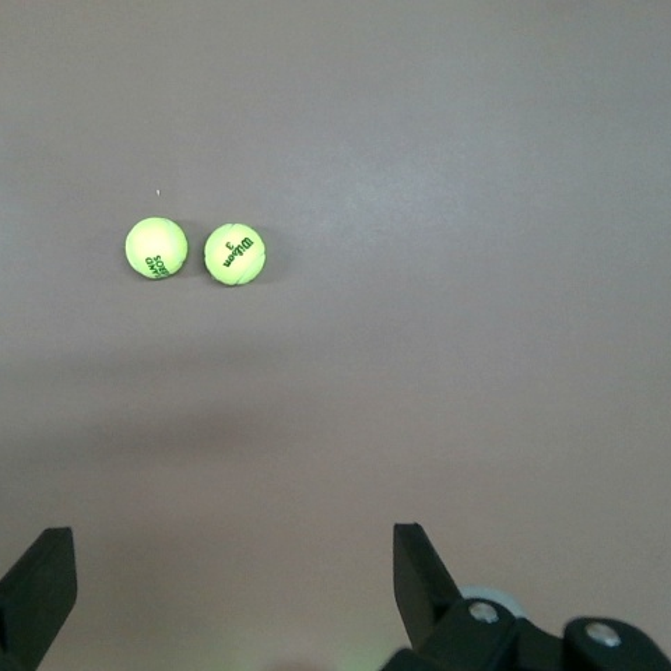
Query: What is the projected distance from the fingertips to the tennis ball at column 234, row 248 along the approach direction? Tell me briefly.
Result: Still 0.434 m.
Query: quick check: the tennis ball at column 234, row 248 left or right of the tool tip
Tell me briefly.
Result: Pretty sure it's left.
